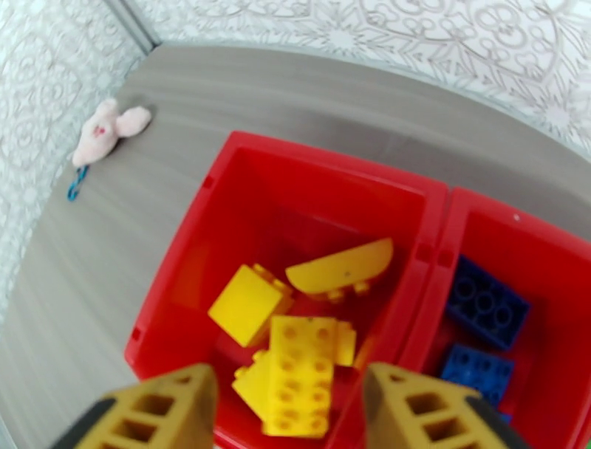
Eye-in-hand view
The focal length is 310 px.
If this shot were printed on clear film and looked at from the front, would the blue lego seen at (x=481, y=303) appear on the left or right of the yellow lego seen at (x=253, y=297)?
right
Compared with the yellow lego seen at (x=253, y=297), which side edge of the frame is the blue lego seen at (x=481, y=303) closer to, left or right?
right
